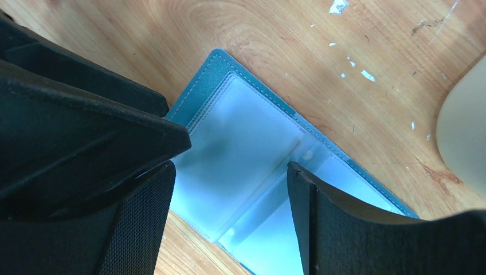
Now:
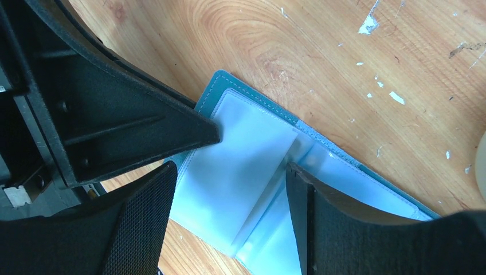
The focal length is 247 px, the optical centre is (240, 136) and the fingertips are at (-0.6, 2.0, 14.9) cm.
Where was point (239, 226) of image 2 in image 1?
[228, 216]
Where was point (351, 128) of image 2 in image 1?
[327, 108]
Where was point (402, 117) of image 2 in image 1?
[374, 94]
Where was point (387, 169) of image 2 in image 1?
[363, 144]
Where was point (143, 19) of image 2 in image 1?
[86, 2]
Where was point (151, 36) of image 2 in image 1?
[99, 22]
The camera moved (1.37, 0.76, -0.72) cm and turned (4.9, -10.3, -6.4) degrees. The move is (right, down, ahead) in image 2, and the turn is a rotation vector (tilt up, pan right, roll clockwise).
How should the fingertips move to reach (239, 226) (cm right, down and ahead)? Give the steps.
Same point in image 1: (228, 216)
Lens distortion: small
With the camera's turn undone = (228, 216) rotated by (-4.9, 10.3, 6.4) degrees = (262, 241)
Disparity in x = 262 − 239 = 23 px
Pixels from centre = 262 − 240 = 22 px
Depth = (focal length × move right − pixels from centre × move ahead) ÷ disparity = (247 × 1.37 − 22 × (-0.72)) ÷ 23 = (338.39 − (-15.84)) ÷ 23 = 354.23 ÷ 23 = 15.4 cm
Right of the camera = (x − centre x) × depth ÷ focal length = (239 − 240) × 15.4 ÷ 247 = -0.1 cm
Down from the camera = (y − centre y) × depth ÷ focal length = (226 − 136) × 15.4 ÷ 247 = 5.6 cm
Offset = (right, down, depth) − fingertips = (-0.1, 5.6, 15.4) − (-0.6, 2.0, 14.9) = (0.5, 3.6, 0.5) cm
Between the fingers? no
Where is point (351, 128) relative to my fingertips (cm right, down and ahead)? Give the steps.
Same point in image 1: (327, 108)
Lens distortion: small
With the camera's turn undone = (327, 108) rotated by (-4.9, 10.3, 6.4) degrees = (382, 141)
Disparity in x = 382 − 351 = 31 px
Pixels from centre = 382 − 240 = 142 px
Depth = (focal length × move right − pixels from centre × move ahead) ÷ disparity = (247 × 1.37 − 142 × (-0.72)) ÷ 31 = (338.39 − (-102.24)) ÷ 31 = 440.63 ÷ 31 = 14.2 cm
Right of the camera = (x − centre x) × depth ÷ focal length = (351 − 240) × 14.2 ÷ 247 = 6.4 cm
Down from the camera = (y − centre y) × depth ÷ focal length = (128 − 136) × 14.2 ÷ 247 = -0.5 cm
Offset = (right, down, depth) − fingertips = (6.4, -0.5, 14.2) − (-0.6, 2.0, 14.9) = (7.0, -2.5, -0.7) cm
Between the fingers? no
